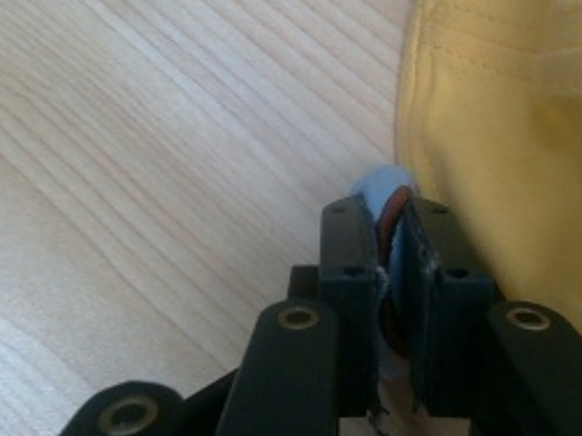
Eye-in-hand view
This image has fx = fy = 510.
Say whether the surface at <235, 244> is located less than 22 cm from the camera that shot this. Reply YES or NO. Answer: YES.
Please tell me the depth of the surface at <413, 82> as seen from the camera. Report lengths in cm. Answer: 13.6
Find which of the surface at <339, 82> and the surface at <156, 311> lies farther from the camera. Answer: surface at <339, 82>
Please identify which of the surface at <416, 96> and the surface at <161, 318> is nearest the camera. Answer: surface at <161, 318>
What distance is there between the surface at <339, 82> and the surface at <191, 165>? Report lengths in cm. Answer: 4.6
I want to know how far the surface at <235, 244> is from the surface at <416, 96>. Report lengths in cm. Answer: 6.3
